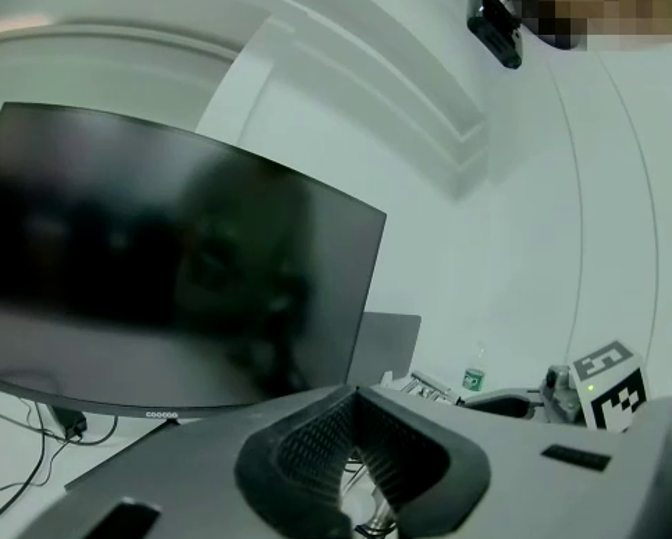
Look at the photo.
[request] How much distance separates the camera from the surface at 201,213 in m?
[reply] Roughly 0.220 m.
[request] How much distance separates the camera from the surface at 445,361 in m?
[reply] Roughly 0.819 m.
[request] How much distance separates the camera from the surface at 373,375 in m?
[reply] Roughly 0.592 m.
[request] How much distance separates the camera from the surface at 541,300 in m?
[reply] Roughly 0.575 m.
[request] How much distance separates the camera from the surface at 199,167 in m?
[reply] Roughly 0.210 m.
[request] How much distance separates the camera from the surface at 196,355 in m?
[reply] Roughly 0.231 m.
[request] Give an estimate of the distance between the surface at 373,375 and the surface at 199,167. (Unit: m)
[reply] Roughly 0.644 m.
